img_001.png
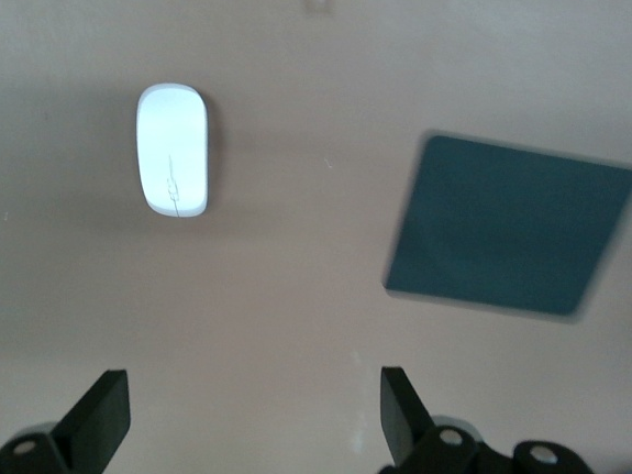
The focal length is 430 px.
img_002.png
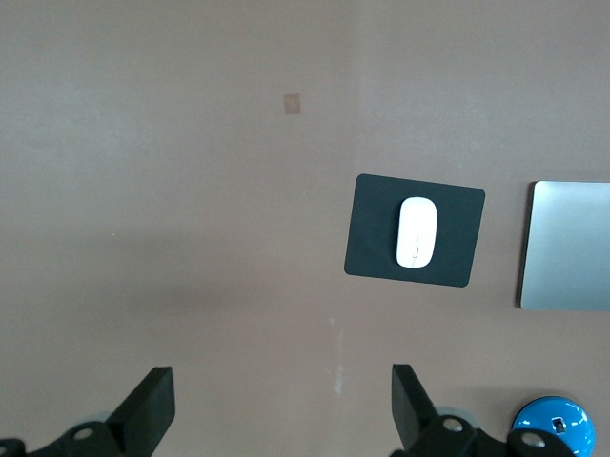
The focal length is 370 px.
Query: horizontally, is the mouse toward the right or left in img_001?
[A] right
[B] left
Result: B
